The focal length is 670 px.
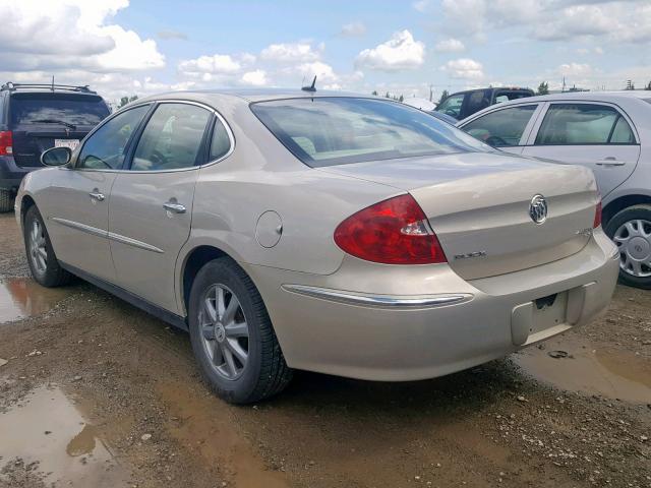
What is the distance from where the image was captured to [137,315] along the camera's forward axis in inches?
192

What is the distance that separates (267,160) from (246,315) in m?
0.75

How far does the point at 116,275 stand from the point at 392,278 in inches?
90.4

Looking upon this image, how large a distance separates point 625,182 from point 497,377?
256 cm

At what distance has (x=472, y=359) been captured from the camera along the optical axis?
276cm

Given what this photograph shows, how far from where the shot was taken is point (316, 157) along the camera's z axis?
3223mm

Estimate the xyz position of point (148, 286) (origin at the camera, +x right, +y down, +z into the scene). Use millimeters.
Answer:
(-1051, 250, 3949)

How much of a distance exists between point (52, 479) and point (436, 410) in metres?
1.77

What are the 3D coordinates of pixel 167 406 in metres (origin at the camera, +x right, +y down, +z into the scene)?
(-0.81, 0.83, 3.41)

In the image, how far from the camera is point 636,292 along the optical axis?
5.30 m

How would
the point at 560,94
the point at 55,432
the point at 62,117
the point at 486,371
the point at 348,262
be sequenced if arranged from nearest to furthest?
the point at 348,262
the point at 55,432
the point at 486,371
the point at 560,94
the point at 62,117

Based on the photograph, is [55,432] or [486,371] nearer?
[55,432]

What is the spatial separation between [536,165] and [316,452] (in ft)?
5.50

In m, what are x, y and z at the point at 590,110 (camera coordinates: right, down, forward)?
(2.29, -1.16, 5.77)

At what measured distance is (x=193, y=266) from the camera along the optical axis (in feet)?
11.8

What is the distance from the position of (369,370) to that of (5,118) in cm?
816

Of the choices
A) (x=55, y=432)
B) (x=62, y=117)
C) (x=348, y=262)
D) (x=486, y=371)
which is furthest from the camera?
(x=62, y=117)

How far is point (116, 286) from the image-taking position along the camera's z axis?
4375 mm

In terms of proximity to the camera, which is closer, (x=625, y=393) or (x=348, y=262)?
(x=348, y=262)

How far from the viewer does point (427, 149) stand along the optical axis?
348 centimetres

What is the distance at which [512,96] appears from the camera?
1416 centimetres

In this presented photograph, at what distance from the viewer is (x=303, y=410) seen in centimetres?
332

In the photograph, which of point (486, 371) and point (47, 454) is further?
point (486, 371)
